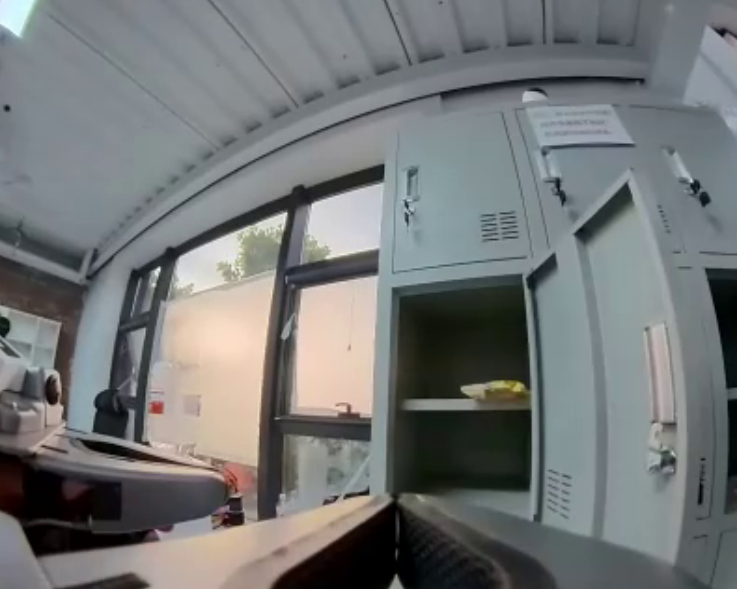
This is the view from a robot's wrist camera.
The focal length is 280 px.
What's the camera depth reading for point (329,174)? Reply in plain English. 6.1 feet from the camera.
Q: distance between the packet at (491,390) and point (486,519)? Reply in plain English. 1.3 feet
Taking 2 feet as the threshold, is the packet at (491,390) beyond it from the camera? Reply YES or NO. NO
i need the depth for point (486,519)
Reply in plain English. Around 0.2 feet.
Straight-line distance, point (282,265) to point (571,330)? Reply in plain English. About 5.2 feet apart.
Depth estimate for point (155,440), please. Reply in plain English. That's 3.3 feet.
Estimate the camera's range to point (318,315). Reply in plain English. Looks like 5.0 feet.
Guess how far point (282,265) is from the lens. Reply in plain English. Its depth is about 5.5 feet.
